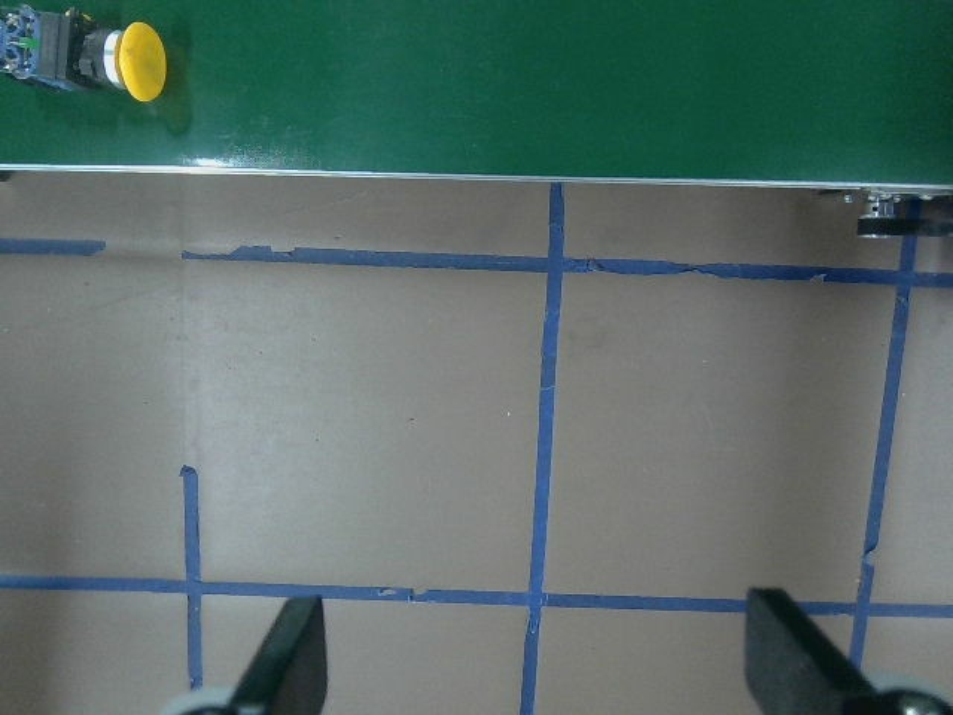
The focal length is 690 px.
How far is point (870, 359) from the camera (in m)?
0.475
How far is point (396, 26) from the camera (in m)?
0.375
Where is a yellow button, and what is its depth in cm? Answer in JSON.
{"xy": [140, 43], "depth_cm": 36.3}
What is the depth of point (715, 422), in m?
0.481
